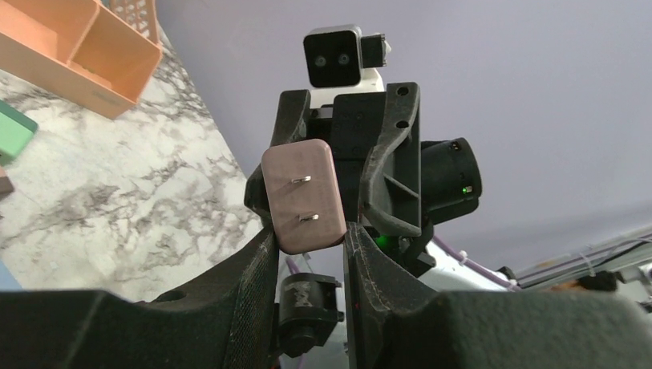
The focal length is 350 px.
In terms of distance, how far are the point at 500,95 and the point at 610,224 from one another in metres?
0.330

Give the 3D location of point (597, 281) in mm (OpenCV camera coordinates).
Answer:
(510, 181, 639)

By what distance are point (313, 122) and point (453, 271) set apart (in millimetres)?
249

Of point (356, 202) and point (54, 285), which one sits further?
point (54, 285)

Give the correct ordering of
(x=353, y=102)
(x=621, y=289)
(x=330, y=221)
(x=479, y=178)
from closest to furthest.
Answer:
(x=330, y=221)
(x=353, y=102)
(x=479, y=178)
(x=621, y=289)

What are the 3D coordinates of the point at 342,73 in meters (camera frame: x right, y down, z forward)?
(0.012, -0.085, 0.266)

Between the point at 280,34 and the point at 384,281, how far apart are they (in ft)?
2.150

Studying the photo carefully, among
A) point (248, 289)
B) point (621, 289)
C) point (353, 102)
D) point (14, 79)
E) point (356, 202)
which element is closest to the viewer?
point (248, 289)

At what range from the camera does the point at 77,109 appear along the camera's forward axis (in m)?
0.396

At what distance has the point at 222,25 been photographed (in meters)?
0.667

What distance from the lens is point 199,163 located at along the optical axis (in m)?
0.571

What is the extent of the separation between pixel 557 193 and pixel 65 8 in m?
0.793

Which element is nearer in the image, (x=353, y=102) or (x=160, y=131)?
(x=353, y=102)

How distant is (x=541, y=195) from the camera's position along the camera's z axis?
25.87 inches

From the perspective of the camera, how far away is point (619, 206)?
2.090 feet

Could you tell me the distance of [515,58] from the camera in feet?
1.957

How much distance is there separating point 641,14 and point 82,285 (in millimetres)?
843

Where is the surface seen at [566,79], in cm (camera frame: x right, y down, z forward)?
(41.5, -18.0, 59.0)

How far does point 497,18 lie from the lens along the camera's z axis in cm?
58.3

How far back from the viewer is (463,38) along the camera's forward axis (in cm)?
60.2

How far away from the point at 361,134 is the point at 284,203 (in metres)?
0.123

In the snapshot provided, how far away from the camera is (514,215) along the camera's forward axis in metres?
0.679

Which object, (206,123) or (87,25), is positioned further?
(206,123)
